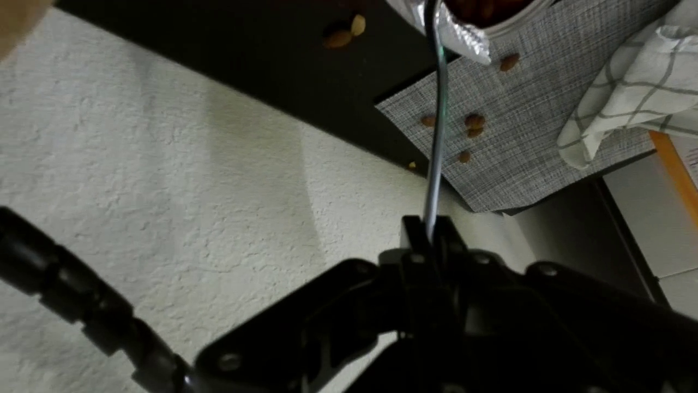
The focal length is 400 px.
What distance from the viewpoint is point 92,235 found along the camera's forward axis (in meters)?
0.203

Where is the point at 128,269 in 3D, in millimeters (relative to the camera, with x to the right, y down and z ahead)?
(-116, 37, 208)

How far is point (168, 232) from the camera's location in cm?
23.3

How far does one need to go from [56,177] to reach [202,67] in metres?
0.135

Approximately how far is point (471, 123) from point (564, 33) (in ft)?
0.358

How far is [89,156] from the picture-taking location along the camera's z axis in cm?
22.0

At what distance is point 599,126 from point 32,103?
0.431m

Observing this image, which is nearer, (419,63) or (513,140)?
(419,63)

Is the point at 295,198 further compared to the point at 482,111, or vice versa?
the point at 482,111

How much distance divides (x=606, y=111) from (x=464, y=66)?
0.448 feet

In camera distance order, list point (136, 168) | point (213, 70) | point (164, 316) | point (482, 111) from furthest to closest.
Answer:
point (482, 111), point (213, 70), point (136, 168), point (164, 316)

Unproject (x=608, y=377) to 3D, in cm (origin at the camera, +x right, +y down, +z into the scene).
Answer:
(4.7, 3.3, 7.3)

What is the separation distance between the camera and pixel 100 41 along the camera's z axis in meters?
0.257

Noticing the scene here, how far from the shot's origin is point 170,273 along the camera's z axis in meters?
0.223

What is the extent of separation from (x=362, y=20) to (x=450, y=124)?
0.530 feet

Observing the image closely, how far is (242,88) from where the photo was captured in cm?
32.4

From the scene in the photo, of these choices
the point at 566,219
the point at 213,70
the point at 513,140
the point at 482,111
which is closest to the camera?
the point at 213,70

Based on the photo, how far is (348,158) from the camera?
1.311 ft

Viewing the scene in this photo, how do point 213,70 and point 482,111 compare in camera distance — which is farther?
point 482,111

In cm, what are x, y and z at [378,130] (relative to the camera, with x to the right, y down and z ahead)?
(2.6, -6.7, 39.7)

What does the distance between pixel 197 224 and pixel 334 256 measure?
114mm

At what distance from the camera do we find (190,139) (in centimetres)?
27.3

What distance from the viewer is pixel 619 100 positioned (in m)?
0.341
